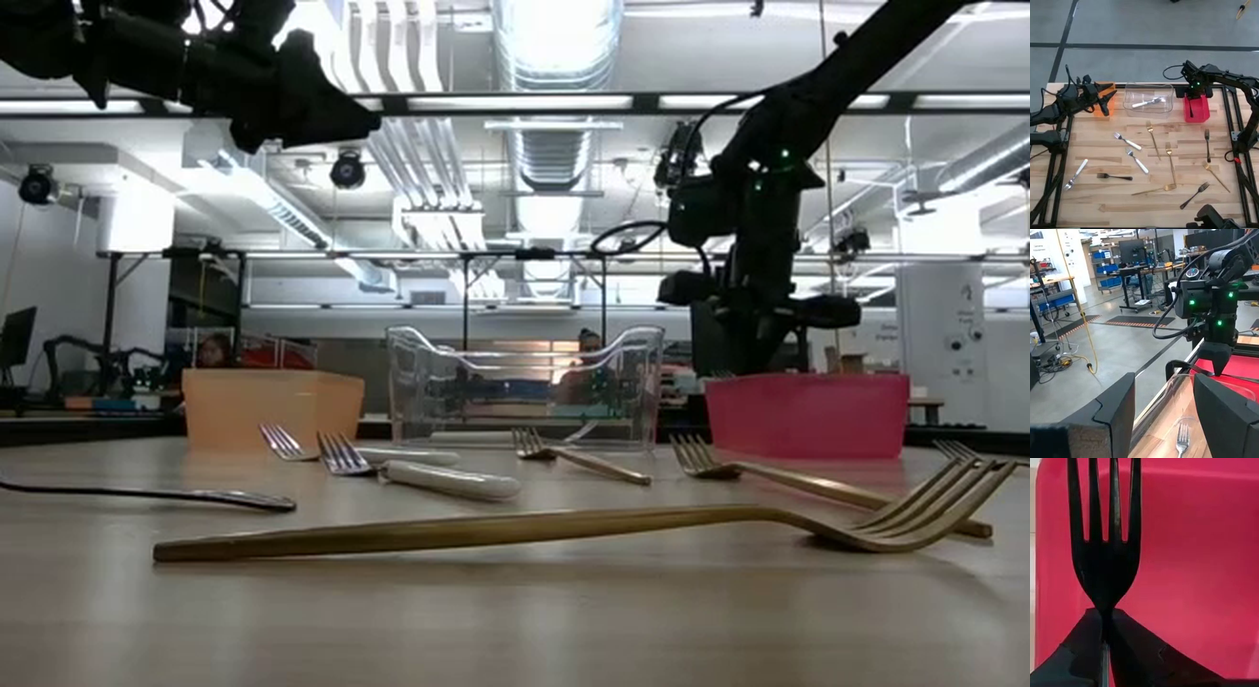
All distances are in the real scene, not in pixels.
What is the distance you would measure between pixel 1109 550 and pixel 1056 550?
0.252 ft

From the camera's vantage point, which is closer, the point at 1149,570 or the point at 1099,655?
the point at 1099,655

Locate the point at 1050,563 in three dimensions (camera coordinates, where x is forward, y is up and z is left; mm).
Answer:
(166, 5, 57)

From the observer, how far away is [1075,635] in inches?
3.11

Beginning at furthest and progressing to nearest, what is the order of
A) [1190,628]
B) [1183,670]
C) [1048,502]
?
[1190,628] > [1048,502] > [1183,670]

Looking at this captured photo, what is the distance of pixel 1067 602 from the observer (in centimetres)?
17.4

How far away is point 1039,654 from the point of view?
0.595ft

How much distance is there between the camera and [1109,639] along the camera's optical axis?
0.094 meters

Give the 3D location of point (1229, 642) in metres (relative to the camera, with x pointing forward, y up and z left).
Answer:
(0.187, -0.043, -0.050)

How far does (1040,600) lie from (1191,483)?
4.39 inches

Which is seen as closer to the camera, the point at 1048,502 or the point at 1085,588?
the point at 1085,588

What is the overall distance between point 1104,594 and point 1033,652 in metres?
0.111

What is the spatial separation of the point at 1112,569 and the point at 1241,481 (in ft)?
0.326

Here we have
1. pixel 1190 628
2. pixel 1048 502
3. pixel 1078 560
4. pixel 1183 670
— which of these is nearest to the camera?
pixel 1183 670

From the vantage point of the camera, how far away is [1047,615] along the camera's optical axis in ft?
0.573

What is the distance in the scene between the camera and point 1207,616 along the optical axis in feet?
0.598

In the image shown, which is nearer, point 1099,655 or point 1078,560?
point 1099,655

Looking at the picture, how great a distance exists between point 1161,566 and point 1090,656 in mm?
110

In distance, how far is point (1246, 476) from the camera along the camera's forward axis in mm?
162

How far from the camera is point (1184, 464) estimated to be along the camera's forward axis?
0.158 meters

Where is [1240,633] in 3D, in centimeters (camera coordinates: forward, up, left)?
(18.6, -3.7, -5.6)

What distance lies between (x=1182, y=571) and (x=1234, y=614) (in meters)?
0.041

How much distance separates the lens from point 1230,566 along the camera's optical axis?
0.174 metres
